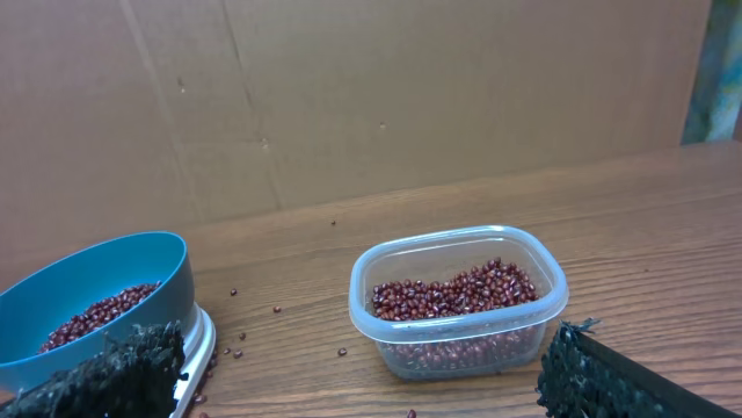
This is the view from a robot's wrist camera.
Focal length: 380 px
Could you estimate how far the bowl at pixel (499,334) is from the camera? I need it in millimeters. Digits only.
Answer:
258
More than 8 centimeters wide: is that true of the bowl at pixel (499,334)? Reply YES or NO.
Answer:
YES
